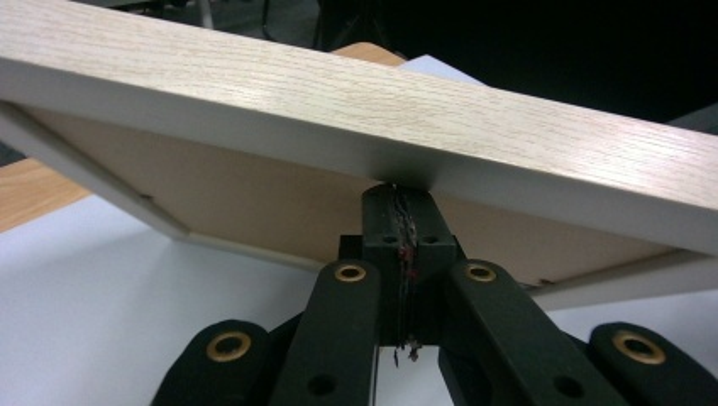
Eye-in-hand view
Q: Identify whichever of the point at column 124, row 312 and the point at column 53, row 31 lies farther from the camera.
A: The point at column 124, row 312.
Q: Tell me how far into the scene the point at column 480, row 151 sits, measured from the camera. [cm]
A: 8.5 centimetres.
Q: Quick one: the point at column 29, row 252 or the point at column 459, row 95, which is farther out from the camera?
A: The point at column 29, row 252.
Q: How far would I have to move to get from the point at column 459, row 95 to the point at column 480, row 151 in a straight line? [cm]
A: 1.7 centimetres.
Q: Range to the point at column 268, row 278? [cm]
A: 25.6 centimetres.
